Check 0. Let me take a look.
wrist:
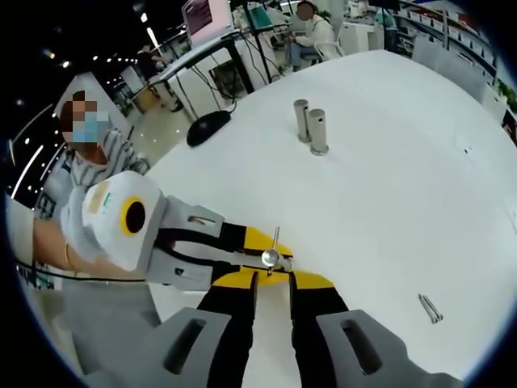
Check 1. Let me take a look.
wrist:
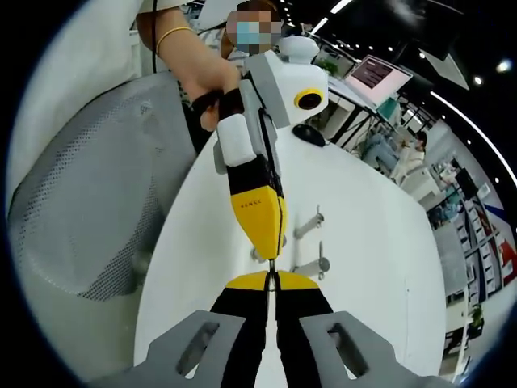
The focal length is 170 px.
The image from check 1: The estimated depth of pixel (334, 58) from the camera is 347.8 cm.
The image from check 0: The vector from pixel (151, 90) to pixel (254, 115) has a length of 467.4 cm.
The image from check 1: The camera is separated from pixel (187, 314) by 14.8 cm.
